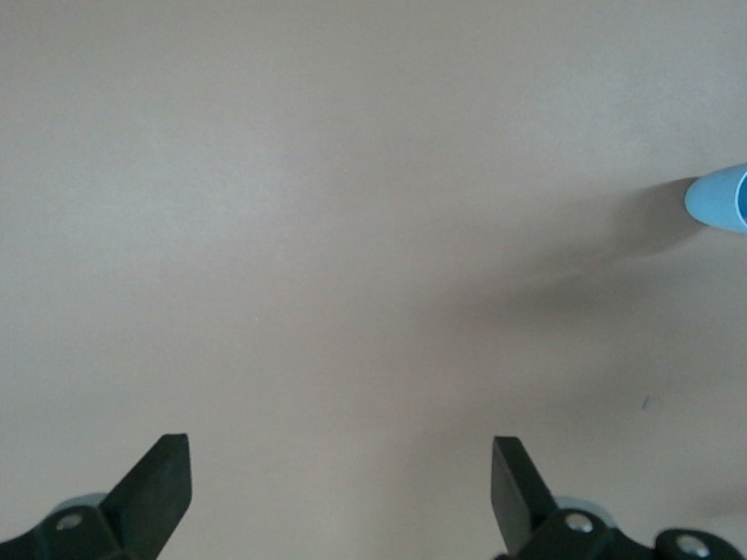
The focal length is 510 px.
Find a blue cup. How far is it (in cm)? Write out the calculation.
Position in the image: (707, 201)
Endpoints: (738, 166), (738, 231)
Size in the image = 231 - 166 = 65 px
Physical size ~ 6.6 cm
Depth = focal length * physical size / size in the image = 510 * 6.6 / 65 = 51.8 cm
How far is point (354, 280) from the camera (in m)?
0.618
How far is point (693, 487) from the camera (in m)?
0.652
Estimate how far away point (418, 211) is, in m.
0.609
